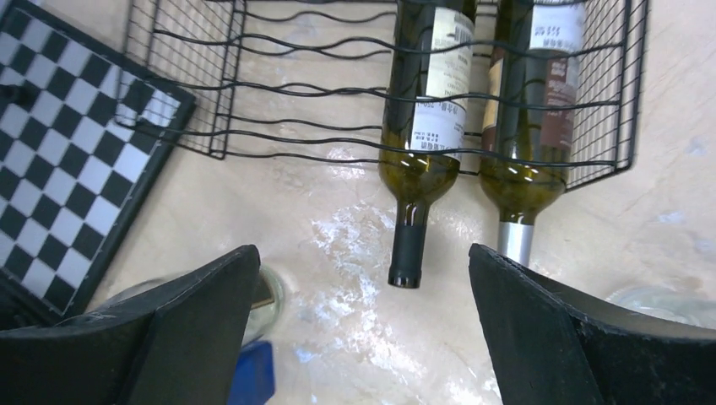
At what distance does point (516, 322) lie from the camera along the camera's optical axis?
0.339ft

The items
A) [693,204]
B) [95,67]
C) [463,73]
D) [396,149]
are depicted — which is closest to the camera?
[396,149]

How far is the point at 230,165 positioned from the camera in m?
0.424

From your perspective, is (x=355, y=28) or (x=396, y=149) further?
(x=355, y=28)

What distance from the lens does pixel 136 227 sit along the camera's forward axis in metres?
0.440

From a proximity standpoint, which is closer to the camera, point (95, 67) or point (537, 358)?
point (537, 358)

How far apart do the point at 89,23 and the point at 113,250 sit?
30.1cm

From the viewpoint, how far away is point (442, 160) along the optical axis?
0.308 meters

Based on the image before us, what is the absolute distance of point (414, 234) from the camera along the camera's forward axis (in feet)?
1.057

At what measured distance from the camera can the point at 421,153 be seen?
30.0 cm

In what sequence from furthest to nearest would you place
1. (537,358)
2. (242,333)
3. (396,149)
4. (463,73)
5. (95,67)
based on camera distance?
(95,67) → (463,73) → (396,149) → (242,333) → (537,358)

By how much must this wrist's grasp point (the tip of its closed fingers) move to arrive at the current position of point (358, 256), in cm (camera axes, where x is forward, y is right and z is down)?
(24.3, -0.5, 2.6)

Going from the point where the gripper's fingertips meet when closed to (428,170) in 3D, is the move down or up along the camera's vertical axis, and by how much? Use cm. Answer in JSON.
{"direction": "up", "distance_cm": 5.8}

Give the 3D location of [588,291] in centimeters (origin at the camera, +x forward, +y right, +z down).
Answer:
(35.0, 21.5, 8.1)

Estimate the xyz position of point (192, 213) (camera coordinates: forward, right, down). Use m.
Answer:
(0.429, -0.202, 0.007)

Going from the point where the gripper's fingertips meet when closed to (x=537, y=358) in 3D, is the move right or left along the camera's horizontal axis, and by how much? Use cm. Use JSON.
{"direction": "right", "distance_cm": 4.5}

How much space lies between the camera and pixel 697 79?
0.347 meters

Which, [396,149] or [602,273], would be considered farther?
[602,273]

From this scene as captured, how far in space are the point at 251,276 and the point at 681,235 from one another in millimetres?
395

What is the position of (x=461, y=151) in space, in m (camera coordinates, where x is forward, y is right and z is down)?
(0.304, 0.080, -0.047)

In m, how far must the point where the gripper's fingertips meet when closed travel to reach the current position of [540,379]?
0.076

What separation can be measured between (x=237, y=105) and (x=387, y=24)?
0.194 metres

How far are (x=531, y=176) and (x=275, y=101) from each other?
28.5 cm

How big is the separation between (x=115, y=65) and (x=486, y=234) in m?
0.474

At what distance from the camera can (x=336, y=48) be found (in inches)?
16.21

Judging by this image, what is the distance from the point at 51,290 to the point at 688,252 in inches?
26.93

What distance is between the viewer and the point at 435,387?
0.368 m
